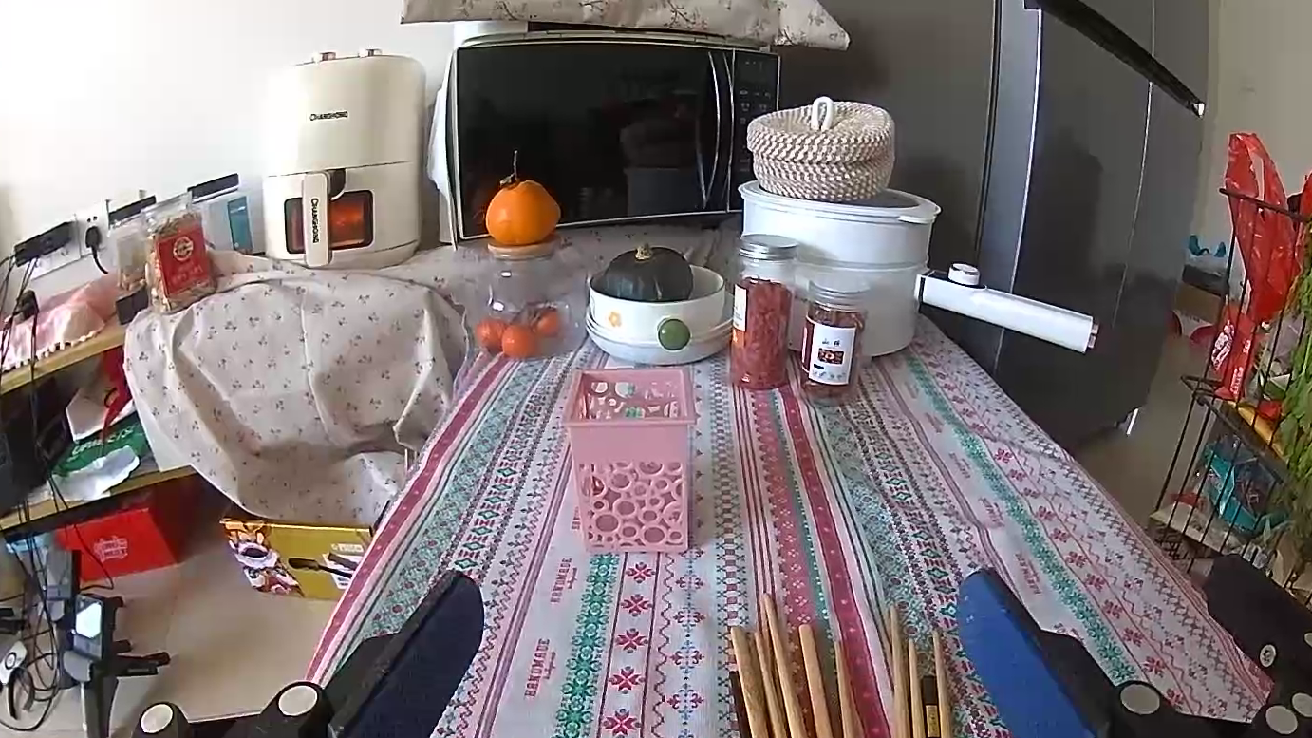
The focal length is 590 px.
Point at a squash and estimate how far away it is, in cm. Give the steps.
Pixel: (646, 273)
Opposite edges: (606, 268), (692, 278)
Size in pixels = √((692 − 606)² + (278 − 268)²) = 87 px
Actual size ≈ 9.9 cm
Depth = focal length × actual size / size in pixels = 590 × 9.9 / 87 = 67.1 cm
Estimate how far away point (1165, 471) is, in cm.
108.7
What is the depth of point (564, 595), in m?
0.348
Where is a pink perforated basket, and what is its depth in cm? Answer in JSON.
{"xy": [641, 496], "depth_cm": 36.6}
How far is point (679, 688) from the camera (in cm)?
28.9
